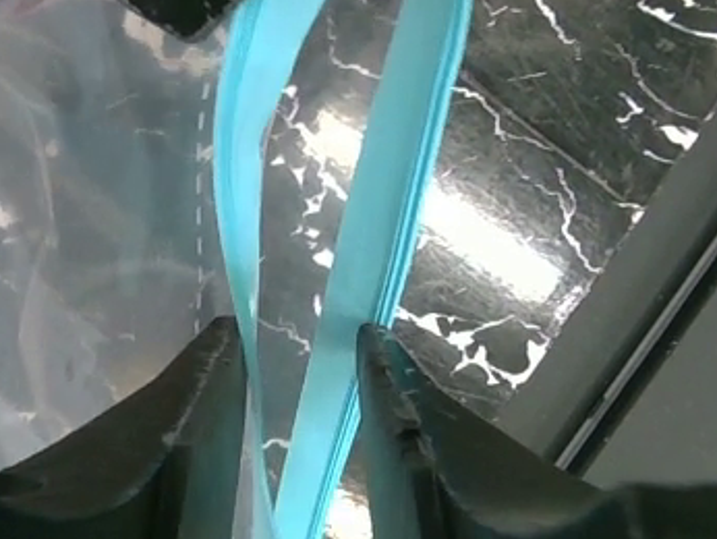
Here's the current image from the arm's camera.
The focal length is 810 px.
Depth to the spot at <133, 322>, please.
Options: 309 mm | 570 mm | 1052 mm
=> 309 mm
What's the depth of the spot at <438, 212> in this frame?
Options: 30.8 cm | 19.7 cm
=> 30.8 cm
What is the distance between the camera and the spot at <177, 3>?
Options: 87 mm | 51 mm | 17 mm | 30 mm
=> 87 mm
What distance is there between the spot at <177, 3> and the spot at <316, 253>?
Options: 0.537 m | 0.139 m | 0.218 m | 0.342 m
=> 0.218 m
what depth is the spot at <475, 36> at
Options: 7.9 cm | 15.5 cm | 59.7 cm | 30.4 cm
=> 30.4 cm
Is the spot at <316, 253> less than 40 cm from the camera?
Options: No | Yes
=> Yes
